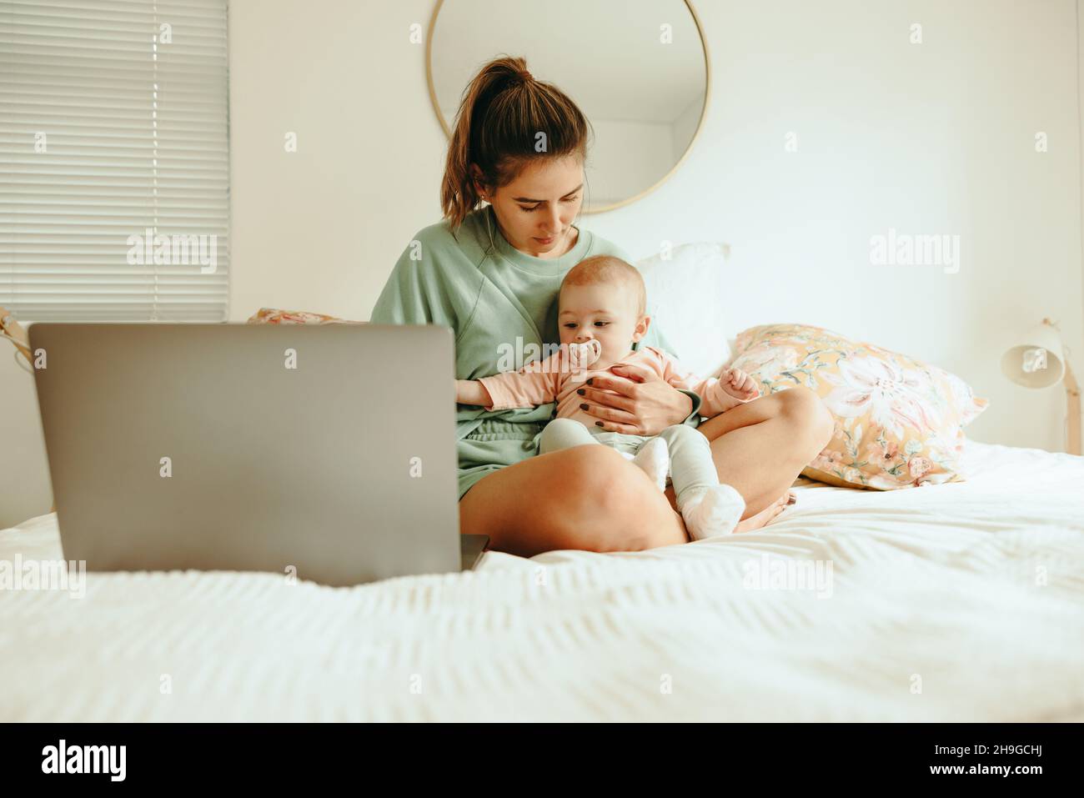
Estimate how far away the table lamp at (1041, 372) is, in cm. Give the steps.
Endpoints: (1001, 357), (1080, 454)
Real size ≈ 36.0 cm
Size in the image = √((1080 - 1001)² + (454 - 357)²) = 125 px
Focal length ≈ 750 px
Depth = focal length · real size / size in the image = 750 · 36.0 / 125 = 216.0 cm
